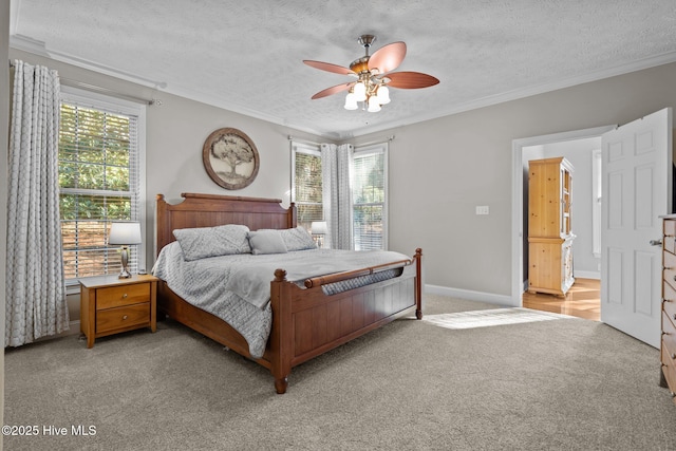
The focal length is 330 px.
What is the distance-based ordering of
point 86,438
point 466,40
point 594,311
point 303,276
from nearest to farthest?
1. point 86,438
2. point 303,276
3. point 466,40
4. point 594,311

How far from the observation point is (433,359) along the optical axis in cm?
250

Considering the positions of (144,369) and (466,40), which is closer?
(144,369)

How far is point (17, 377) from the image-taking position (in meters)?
2.21

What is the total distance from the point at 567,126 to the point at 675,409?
285cm

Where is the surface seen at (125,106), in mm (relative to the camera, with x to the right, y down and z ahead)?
(-2194, -1230, 3408)

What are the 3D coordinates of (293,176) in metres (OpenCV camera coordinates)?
(-0.69, -0.75, 5.10)

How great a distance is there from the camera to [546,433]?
5.38 ft

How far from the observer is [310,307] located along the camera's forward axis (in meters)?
2.26

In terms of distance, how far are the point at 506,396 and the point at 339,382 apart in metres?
1.01

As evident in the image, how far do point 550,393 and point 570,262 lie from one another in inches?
171

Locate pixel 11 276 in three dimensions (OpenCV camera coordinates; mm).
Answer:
(-2603, 404, 2633)

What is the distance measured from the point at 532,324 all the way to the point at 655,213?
1.41m

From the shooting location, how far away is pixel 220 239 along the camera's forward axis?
3.46m

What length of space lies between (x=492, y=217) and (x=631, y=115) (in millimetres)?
1638

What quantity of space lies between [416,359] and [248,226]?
2730 mm

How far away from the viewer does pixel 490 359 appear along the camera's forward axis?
98.4 inches

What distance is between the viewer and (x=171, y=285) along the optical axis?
317 cm

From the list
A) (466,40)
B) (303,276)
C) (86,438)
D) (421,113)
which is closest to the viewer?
(86,438)

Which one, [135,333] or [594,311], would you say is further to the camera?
[594,311]

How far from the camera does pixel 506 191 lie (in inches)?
161

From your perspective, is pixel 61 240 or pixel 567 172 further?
pixel 567 172

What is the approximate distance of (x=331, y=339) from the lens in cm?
246
